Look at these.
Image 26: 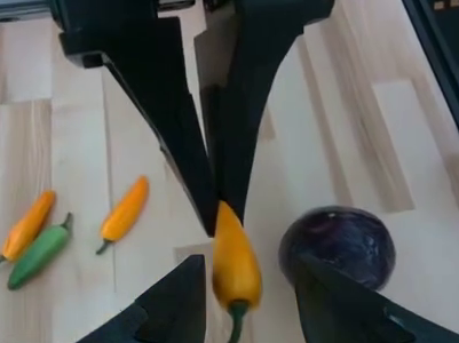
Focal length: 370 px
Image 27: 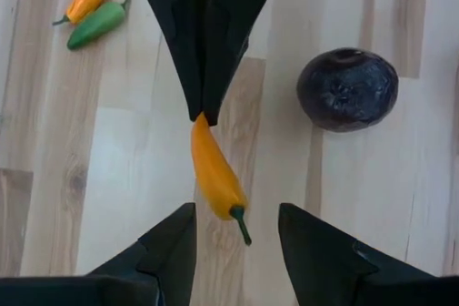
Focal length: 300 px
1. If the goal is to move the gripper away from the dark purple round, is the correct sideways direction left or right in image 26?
Left
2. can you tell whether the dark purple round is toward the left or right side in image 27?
Right
